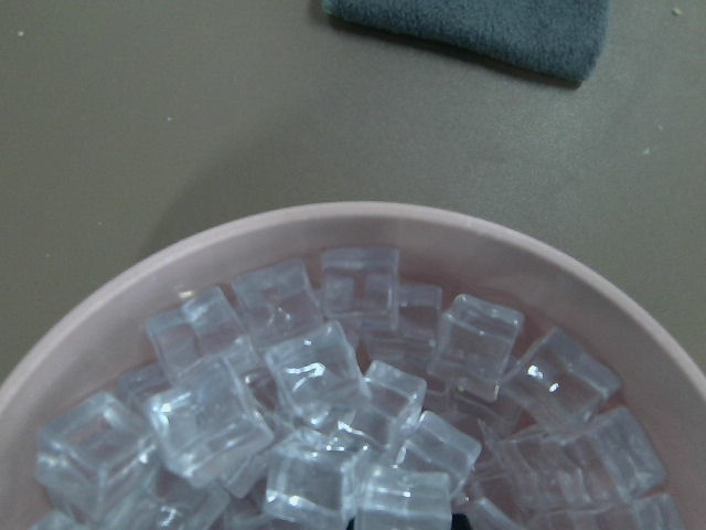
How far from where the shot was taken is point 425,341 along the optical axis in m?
0.170

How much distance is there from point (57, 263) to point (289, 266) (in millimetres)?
111

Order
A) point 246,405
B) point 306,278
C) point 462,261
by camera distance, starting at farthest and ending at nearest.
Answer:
point 462,261, point 306,278, point 246,405

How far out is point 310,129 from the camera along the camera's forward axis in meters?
0.222

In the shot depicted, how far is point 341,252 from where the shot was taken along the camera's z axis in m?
0.178

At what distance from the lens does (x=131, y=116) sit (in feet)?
0.721

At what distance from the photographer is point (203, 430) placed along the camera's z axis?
0.143 m

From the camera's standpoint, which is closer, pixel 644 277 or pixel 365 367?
pixel 365 367

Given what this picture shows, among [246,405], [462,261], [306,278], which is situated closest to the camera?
[246,405]

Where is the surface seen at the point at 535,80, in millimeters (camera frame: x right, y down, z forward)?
(81, -82, 228)

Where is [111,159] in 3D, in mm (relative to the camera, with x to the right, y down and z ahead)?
(-104, -44, 218)

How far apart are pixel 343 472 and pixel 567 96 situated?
186 millimetres

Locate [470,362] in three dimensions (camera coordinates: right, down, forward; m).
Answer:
(0.038, 0.032, 0.166)

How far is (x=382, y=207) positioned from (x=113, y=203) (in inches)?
4.50

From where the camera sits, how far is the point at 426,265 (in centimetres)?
20.5

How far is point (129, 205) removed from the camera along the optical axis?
0.217 meters

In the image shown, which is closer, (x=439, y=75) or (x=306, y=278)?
(x=306, y=278)

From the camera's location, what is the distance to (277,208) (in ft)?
0.717

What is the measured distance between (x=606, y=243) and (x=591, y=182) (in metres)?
0.027

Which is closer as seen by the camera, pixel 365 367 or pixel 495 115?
pixel 365 367

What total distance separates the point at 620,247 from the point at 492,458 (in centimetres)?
11.7

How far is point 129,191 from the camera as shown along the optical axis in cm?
21.7

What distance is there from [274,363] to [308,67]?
13.6cm
